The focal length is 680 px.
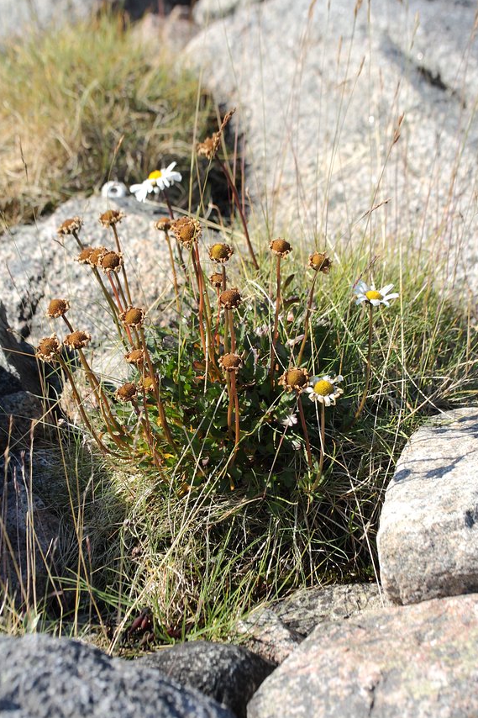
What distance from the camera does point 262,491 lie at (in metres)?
2.50

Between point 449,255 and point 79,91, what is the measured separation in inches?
106

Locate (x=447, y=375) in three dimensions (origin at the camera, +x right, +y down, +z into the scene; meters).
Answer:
(0.88, 0.07, 2.91)

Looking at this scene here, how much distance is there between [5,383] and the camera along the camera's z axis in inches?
115

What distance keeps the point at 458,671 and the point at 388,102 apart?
341 cm

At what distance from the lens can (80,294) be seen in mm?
3390

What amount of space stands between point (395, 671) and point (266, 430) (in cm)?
101

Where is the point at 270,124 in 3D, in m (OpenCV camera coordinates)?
(0.21, -1.58, 4.62)

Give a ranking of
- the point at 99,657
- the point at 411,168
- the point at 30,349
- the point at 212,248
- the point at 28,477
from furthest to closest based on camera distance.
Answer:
the point at 411,168, the point at 30,349, the point at 28,477, the point at 212,248, the point at 99,657

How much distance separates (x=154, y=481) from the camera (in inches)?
101

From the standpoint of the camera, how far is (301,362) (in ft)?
8.38

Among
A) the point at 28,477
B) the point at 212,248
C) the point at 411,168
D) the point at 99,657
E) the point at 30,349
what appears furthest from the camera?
the point at 411,168

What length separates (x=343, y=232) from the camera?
379 cm

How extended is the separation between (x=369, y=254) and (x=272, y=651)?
1.80 metres

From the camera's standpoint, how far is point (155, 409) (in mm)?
2555

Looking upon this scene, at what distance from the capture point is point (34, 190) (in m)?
4.11

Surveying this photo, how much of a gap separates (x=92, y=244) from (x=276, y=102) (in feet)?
6.11

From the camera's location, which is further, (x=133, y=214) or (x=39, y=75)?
(x=39, y=75)

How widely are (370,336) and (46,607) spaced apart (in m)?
1.44

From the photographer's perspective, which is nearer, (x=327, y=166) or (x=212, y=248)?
(x=212, y=248)

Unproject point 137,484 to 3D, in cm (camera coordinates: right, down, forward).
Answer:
(-38, 47, 257)

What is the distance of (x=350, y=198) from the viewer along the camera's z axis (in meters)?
4.04
